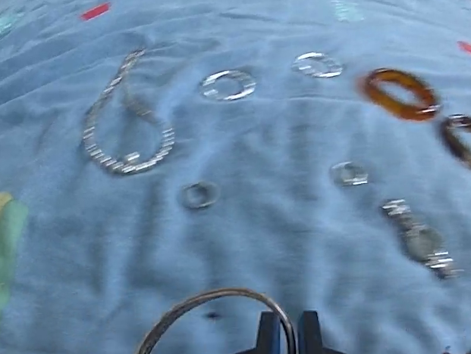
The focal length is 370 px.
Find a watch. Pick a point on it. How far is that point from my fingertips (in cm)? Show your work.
Where the fingertips would meet: at (289, 321), depth ≈ 13.1 cm
Watch: at (420, 241), depth ≈ 22.7 cm
Ahead = object depth − fingertip depth = 22.7 − 13.1 = 9.6 cm
Right of the fingertips ≈ 8.5 cm
Down from the fingertips ≈ -2.5 cm
Total distance = √(ahead² + right² + down²) = √(9.6² + 8.5² + (-2.5)²) = 13.1 cm
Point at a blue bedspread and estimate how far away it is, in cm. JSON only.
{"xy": [235, 3], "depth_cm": 41.0}
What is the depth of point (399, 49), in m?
0.403
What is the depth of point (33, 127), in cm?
23.9
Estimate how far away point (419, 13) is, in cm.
53.2
